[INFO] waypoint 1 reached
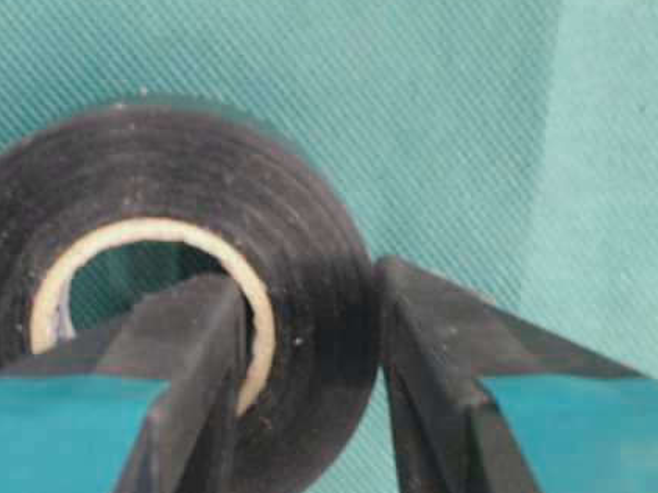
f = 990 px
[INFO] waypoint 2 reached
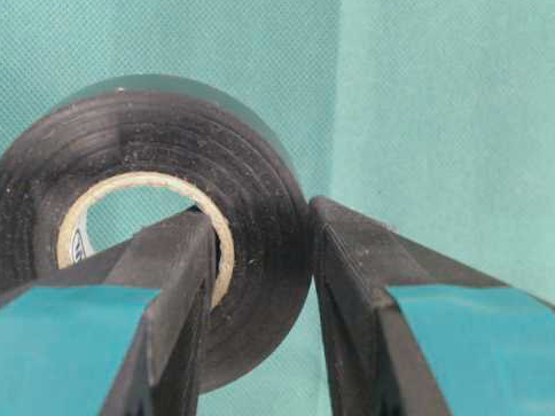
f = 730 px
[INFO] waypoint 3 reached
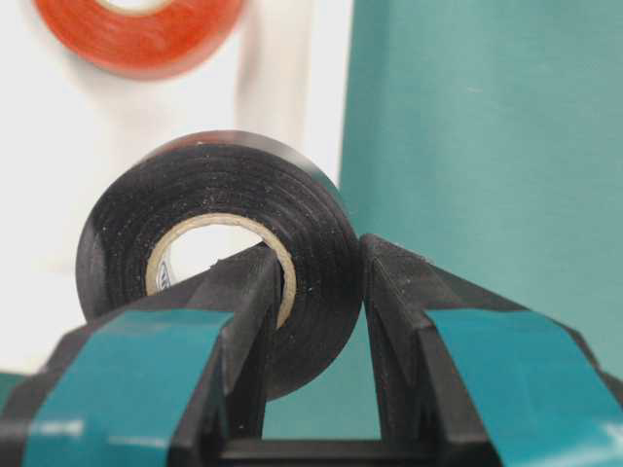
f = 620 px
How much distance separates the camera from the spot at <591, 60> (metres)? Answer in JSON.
{"result_m": 0.219}
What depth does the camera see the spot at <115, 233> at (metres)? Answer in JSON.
{"result_m": 0.134}
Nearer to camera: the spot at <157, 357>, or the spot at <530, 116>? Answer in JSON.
{"result": "spot at <157, 357>"}
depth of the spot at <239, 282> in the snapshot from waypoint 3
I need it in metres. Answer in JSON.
{"result_m": 0.120}
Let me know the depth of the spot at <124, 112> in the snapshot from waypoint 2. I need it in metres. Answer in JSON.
{"result_m": 0.131}
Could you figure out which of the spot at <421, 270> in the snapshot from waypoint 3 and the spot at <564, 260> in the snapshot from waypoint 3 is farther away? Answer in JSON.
{"result": "spot at <564, 260> in the snapshot from waypoint 3"}
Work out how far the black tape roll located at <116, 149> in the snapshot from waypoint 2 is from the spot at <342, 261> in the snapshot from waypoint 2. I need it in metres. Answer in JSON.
{"result_m": 0.047}
